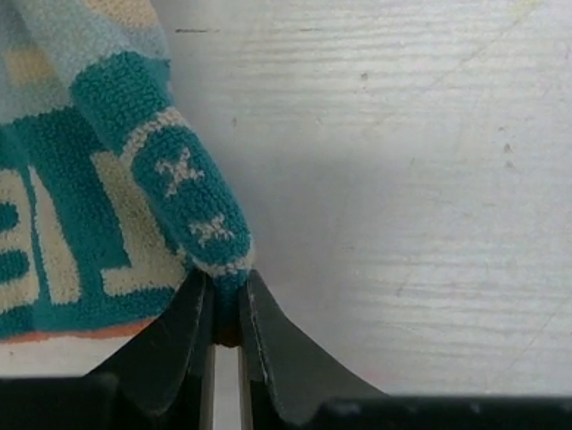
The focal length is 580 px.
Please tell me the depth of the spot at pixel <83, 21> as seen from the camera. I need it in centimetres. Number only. 11.9
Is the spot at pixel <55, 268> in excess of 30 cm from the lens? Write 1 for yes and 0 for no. 0
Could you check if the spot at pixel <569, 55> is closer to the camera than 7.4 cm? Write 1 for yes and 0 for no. 0
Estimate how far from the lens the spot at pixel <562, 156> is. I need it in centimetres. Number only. 16.8
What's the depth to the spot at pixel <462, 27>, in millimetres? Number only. 165
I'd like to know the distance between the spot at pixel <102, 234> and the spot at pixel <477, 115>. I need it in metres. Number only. 0.110
